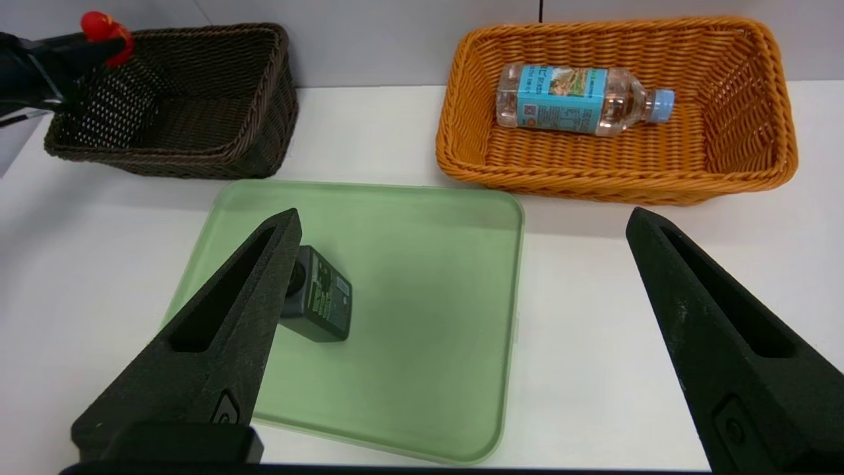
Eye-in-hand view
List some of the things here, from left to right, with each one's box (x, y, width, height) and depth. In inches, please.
dark brown wicker basket: [45, 24, 253, 155], 24.7 in
green tray: [165, 180, 359, 284], 15.9 in
orange wicker basket: [437, 17, 361, 188], 16.0 in
clear plastic bottle: [497, 64, 178, 73], 16.7 in

